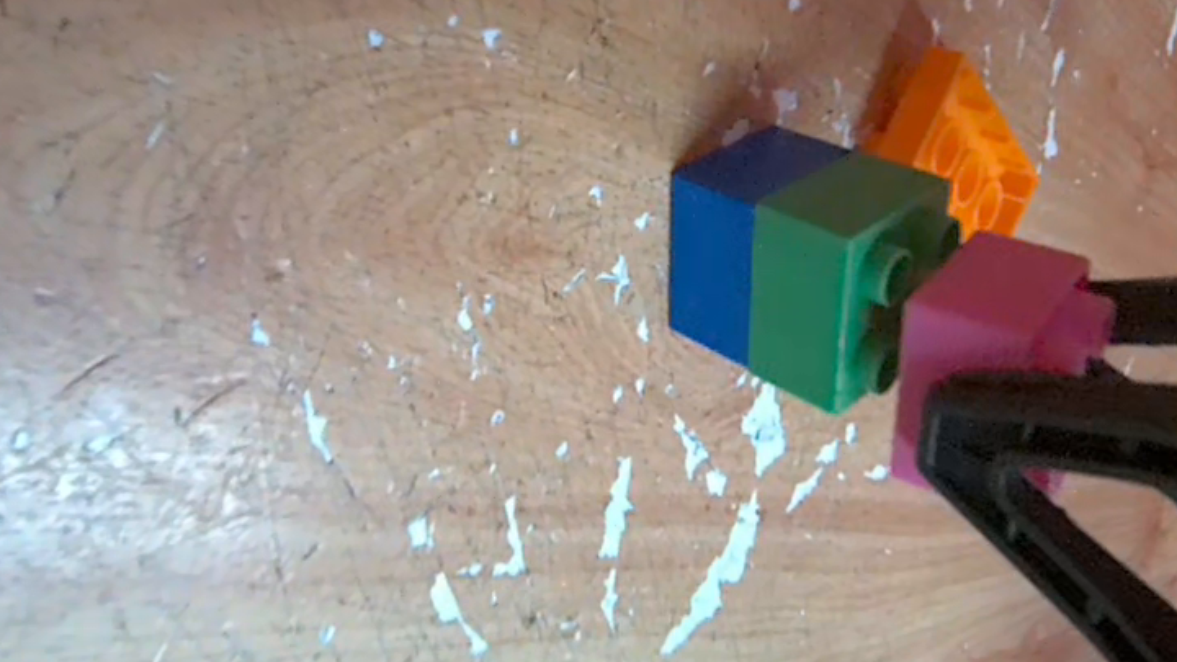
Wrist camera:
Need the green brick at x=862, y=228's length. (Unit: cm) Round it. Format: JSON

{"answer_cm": 4}

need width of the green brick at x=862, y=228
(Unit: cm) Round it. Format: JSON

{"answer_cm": 3}

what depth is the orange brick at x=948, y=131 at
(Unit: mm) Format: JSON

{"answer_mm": 245}

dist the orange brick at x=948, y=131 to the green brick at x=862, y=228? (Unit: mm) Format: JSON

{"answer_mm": 79}

